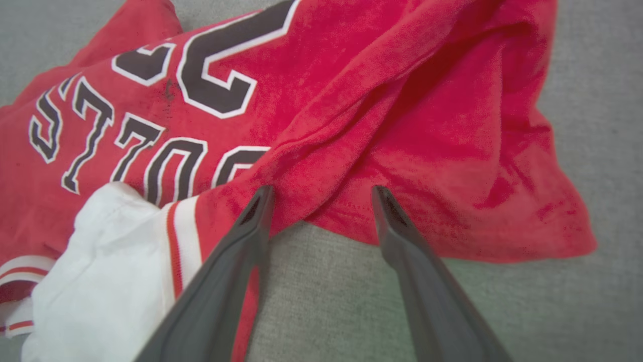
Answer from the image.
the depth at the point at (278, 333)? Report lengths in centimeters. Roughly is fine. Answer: 12 cm
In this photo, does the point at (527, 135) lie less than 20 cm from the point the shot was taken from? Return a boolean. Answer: true
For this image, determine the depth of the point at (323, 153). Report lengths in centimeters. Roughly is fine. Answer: 11 cm
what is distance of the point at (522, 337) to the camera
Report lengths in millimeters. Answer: 101 mm
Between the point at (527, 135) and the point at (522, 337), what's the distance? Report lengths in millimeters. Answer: 88 mm
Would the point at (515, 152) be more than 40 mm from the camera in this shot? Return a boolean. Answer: true
